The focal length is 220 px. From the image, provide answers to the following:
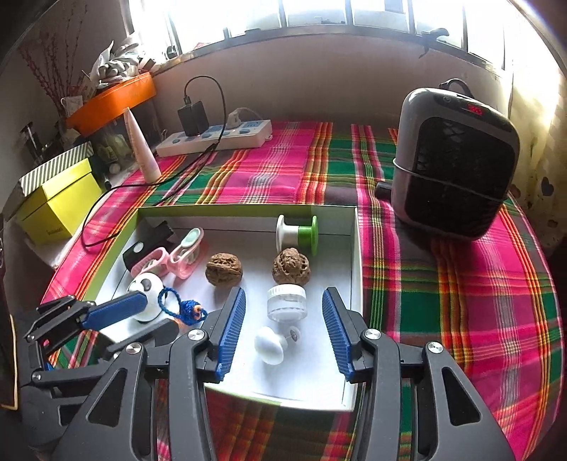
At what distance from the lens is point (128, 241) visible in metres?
0.205

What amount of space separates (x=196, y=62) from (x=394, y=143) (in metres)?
0.485

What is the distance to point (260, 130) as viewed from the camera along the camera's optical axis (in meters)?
0.338

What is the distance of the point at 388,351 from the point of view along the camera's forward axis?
64 millimetres

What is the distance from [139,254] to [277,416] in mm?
189

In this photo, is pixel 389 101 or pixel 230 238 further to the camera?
pixel 389 101

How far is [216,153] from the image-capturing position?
352 millimetres

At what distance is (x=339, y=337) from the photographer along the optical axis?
82 mm

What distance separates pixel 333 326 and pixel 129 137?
388mm

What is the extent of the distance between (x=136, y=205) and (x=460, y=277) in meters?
0.426

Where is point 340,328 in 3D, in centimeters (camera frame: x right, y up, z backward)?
(2.4, -3.7, -8.2)

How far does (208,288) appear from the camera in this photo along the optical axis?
17.7cm

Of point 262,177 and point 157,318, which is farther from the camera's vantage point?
point 262,177

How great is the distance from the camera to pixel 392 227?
7.64 inches

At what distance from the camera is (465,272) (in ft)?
0.480

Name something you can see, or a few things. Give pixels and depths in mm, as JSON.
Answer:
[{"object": "white-and-green spool", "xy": [298, 232], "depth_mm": 170}, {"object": "white mushroom-shaped knob", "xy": [271, 344], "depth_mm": 119}, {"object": "pink-and-green plaid cloth", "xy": [443, 284], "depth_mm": 145}, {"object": "white cap", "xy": [286, 303], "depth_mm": 134}]

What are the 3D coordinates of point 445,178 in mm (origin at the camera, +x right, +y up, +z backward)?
(130, 47, -133)

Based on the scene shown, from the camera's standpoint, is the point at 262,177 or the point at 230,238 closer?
the point at 230,238
